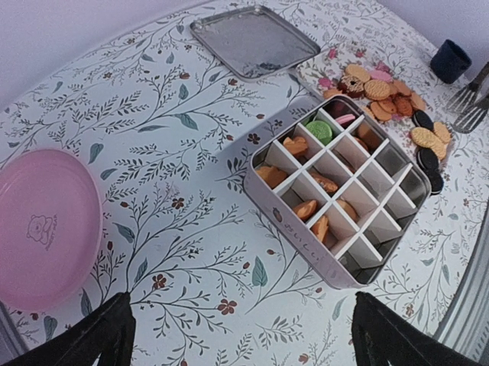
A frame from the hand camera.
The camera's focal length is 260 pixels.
Q: Euclidean distance to the gripper's fingertips: which is smaller, that of the pink plate seen at 50,198 or that of the metal tray seen at 254,41? Name the object.
A: pink plate
Q: Would the gripper be described as being to the right of the round golden cookie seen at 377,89? (yes/no)
A: no
Q: compared to the round golden cookie, is the pink plate seen at 50,198 closer to or farther from the camera?
A: closer
Q: In which vertical direction, as seen in the image, should the gripper move to get closer to the round golden cookie?
A: up
